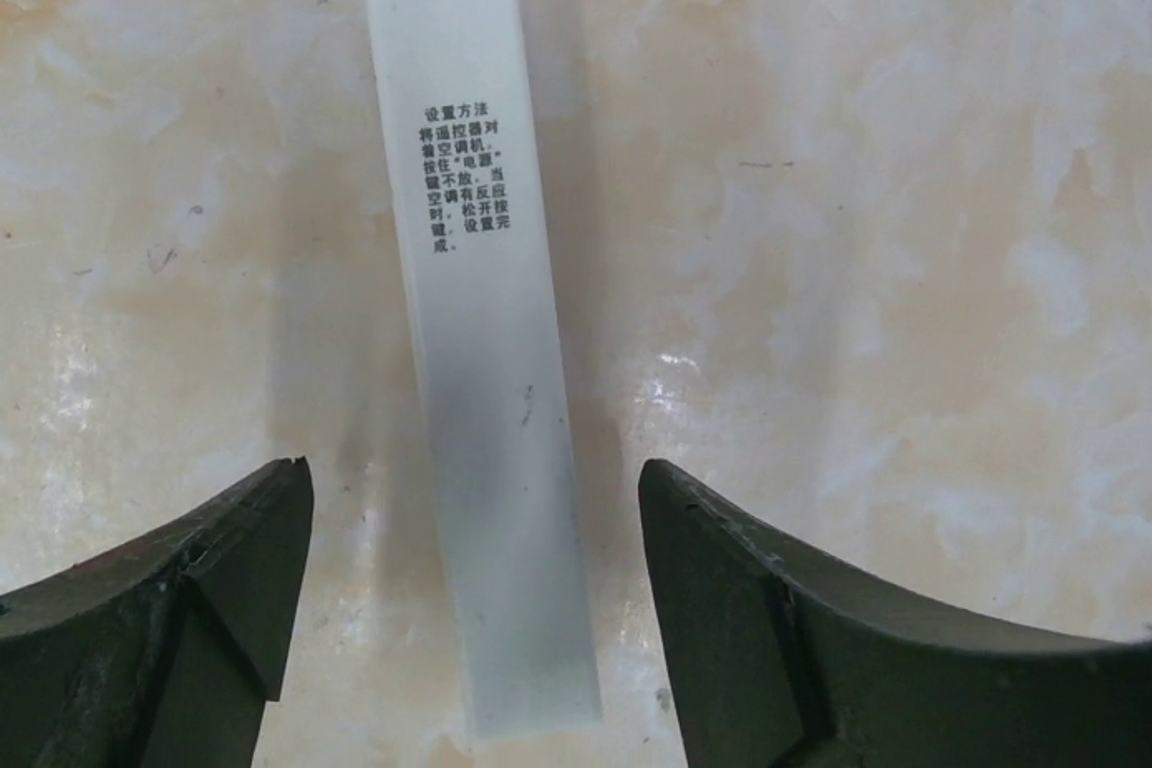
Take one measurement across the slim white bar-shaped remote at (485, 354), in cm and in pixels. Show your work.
Actual size: about 2.8 cm
Edges: (417, 363), (559, 345)
Size in pixels = sqrt((559 - 417)^2 + (363 - 345)^2) = 143 px
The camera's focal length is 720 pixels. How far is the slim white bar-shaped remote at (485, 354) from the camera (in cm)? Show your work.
Distance from the camera = focal length * actual size / size in pixels = 720 * 2.8 / 143 = 14.1 cm
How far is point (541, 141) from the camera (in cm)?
16.0
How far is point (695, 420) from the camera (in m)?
0.167
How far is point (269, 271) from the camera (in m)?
0.162
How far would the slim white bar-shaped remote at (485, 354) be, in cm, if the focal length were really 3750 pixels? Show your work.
Distance from the camera = focal length * actual size / size in pixels = 3750 * 2.8 / 143 = 73.4 cm
